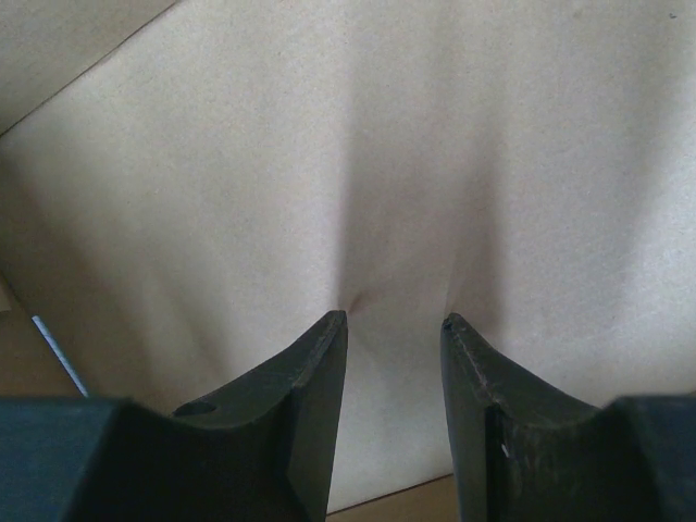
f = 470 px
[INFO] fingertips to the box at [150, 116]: 10.4 centimetres
